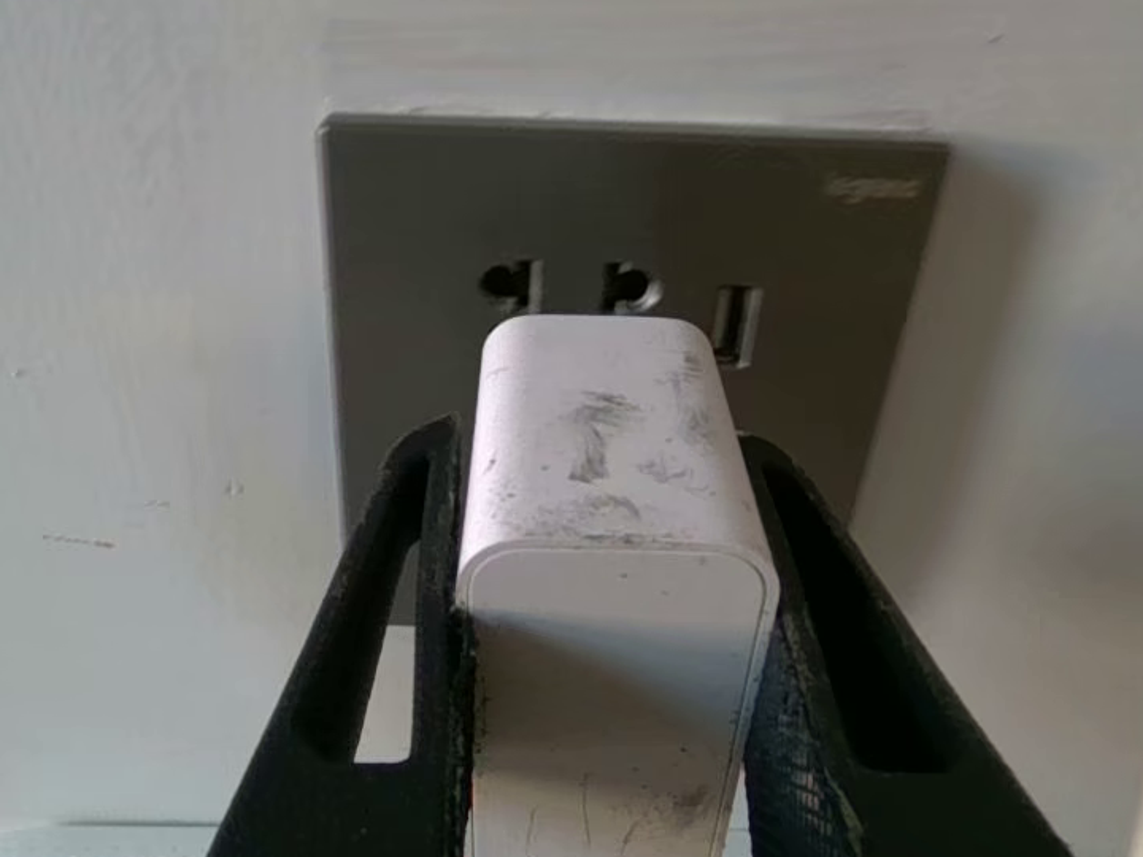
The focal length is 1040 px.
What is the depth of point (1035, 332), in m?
0.166
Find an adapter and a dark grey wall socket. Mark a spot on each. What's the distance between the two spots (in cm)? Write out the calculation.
Adapter: pixel (615, 600), depth ≈ 9.4 cm
Dark grey wall socket: pixel (435, 235), depth ≈ 15.0 cm
Gap across the image ≈ 5.1 cm
Depth gap = 15.0 - 9.4 = 5.6 cm
Distance = sqrt(gap across the image^2 + depth gap^2) = sqrt(5.1^2 + 5.6^2) = 7.6 cm
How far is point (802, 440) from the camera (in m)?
0.168
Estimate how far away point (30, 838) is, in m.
0.223
